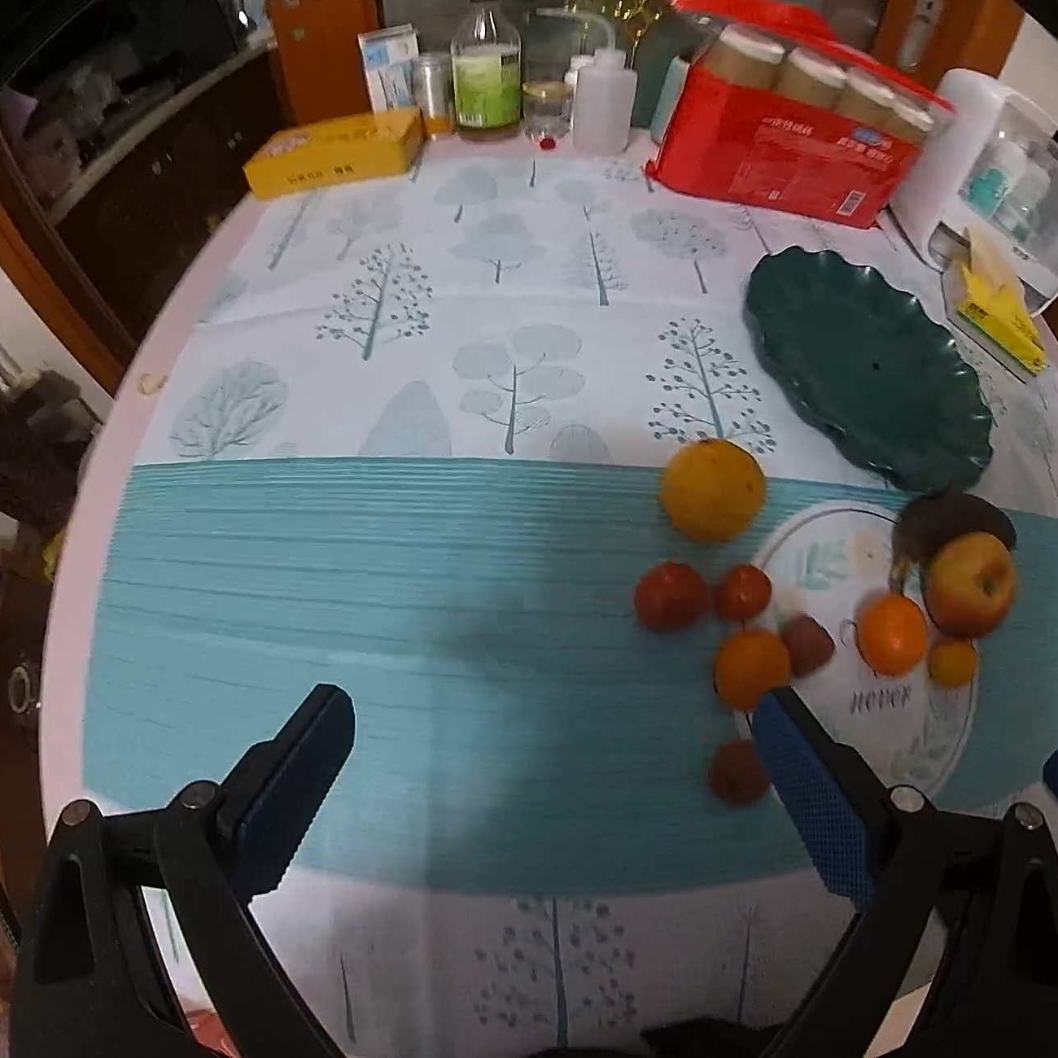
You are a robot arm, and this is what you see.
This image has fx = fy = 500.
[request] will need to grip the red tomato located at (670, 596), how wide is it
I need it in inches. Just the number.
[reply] 1.4
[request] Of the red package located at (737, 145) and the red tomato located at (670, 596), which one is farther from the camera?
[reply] red package
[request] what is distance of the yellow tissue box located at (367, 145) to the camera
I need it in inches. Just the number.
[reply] 13.6
